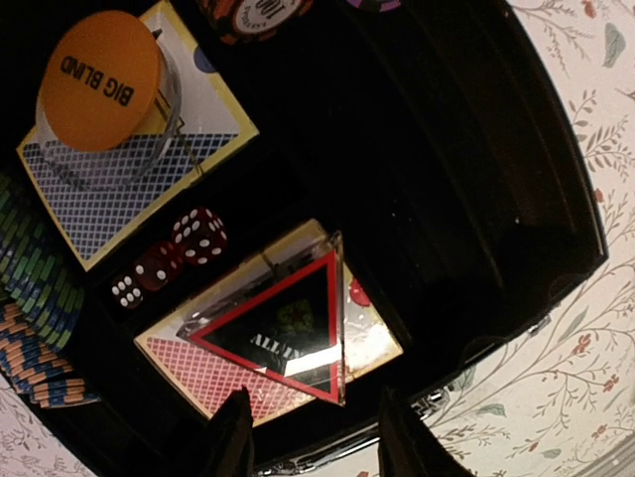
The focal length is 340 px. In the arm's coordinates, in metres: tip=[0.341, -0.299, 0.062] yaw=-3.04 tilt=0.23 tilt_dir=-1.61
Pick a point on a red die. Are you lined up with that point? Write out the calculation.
Red die: at (199, 236)
Going straight down, the gripper lands at: (313, 367)
Offset right in the picture ≈ -0.041 m
Offset up in the picture ≈ 0.045 m
Picture right, in the arm's axes = (cos(yaw), sin(yaw)) = (cos(-3.04), sin(-3.04)) = (-0.995, -0.101)
Picture up, in the arm's axes = (-sin(yaw), cos(yaw)) = (0.101, -0.995)
Move = offset right × picture right + offset up × picture up = -0.041 × (-0.995, -0.101) + 0.045 × (0.101, -0.995) = (0.045, -0.041) m
New position = tip + move = (0.341, -0.299) + (0.045, -0.041) = (0.386, -0.340) m
Length of the move = √(0.045² + (-0.041)²) = 0.061 m
Lined up (within 0.02 m)? 0.061 ≥ 0.02, so no
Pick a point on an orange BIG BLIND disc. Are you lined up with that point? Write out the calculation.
Orange BIG BLIND disc: at (100, 84)
Going straight down, the gripper lands at: (313, 367)
Offset right in the picture ≈ -0.068 m
Offset up in the picture ≈ 0.099 m
Picture right, in the arm's axes = (cos(yaw), sin(yaw)) = (cos(-3.04), sin(-3.04)) = (-0.995, -0.101)
Picture up, in the arm's axes = (-sin(yaw), cos(yaw)) = (0.101, -0.995)
Move = offset right × picture right + offset up × picture up = -0.068 × (-0.995, -0.101) + 0.099 × (0.101, -0.995) = (0.078, -0.092) m
New position = tip + move = (0.341, -0.299) + (0.078, -0.092) = (0.419, -0.391) m
Length of the move = √(0.078² + (-0.092)²) = 0.121 m
Lined up (within 0.02 m)? 0.121 ≥ 0.02, so no
